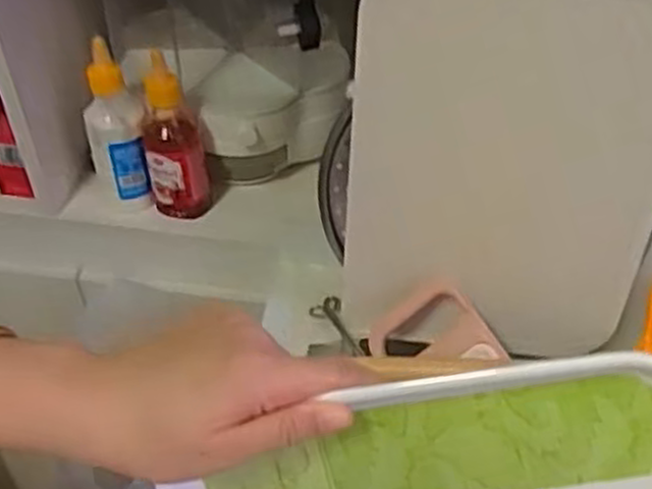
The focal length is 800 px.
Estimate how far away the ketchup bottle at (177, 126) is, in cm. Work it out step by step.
Edges: (154, 51), (188, 220)
True size ~ 17.2 cm
Size in pixels = sqrt((188 - 154)**2 + (220 - 51)**2) = 172 px
Depth = focal length * true size / size in pixels = 800 * 17.2 / 172 = 80.0 cm
